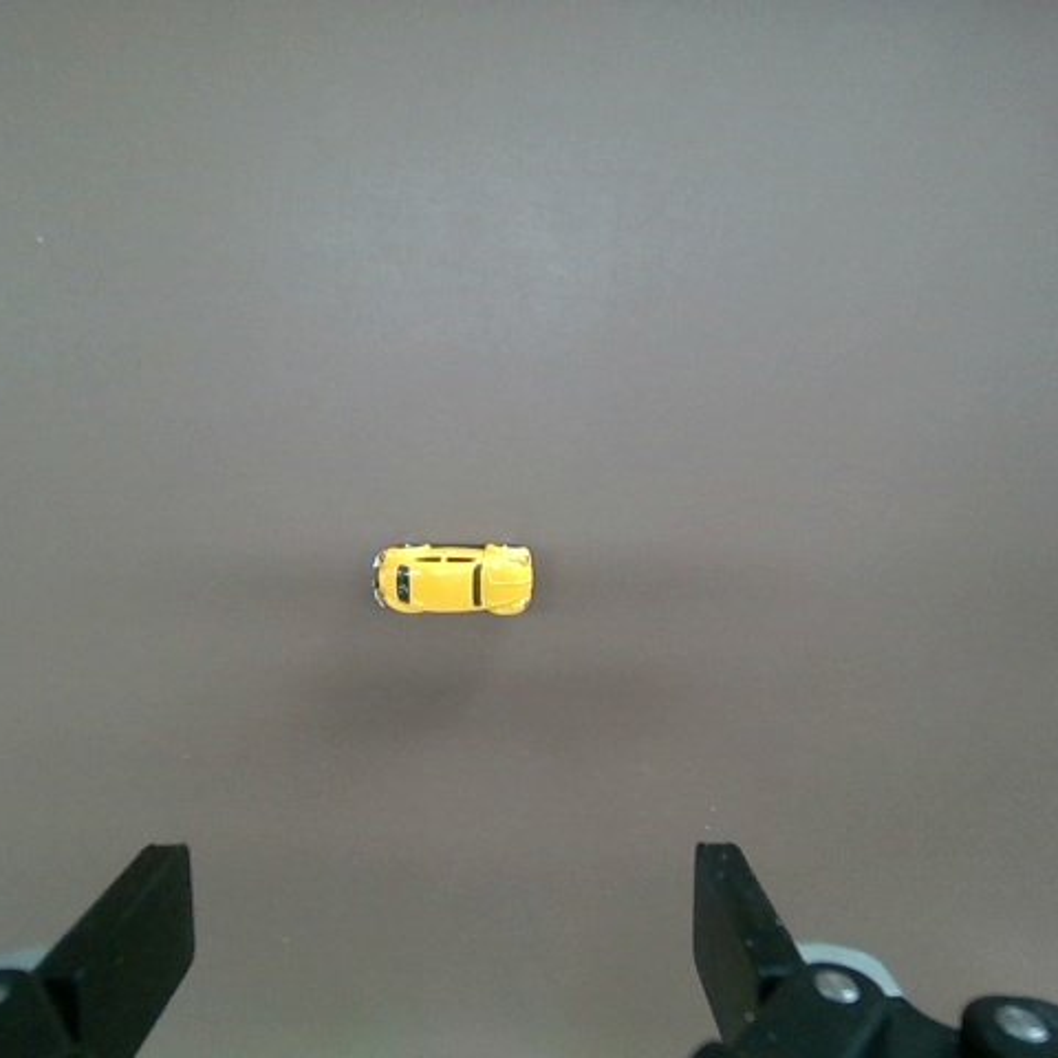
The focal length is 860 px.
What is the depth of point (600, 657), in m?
0.618
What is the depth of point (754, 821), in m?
0.643
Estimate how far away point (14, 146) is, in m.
0.551
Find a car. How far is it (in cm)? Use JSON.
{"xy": [452, 583], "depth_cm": 56.9}
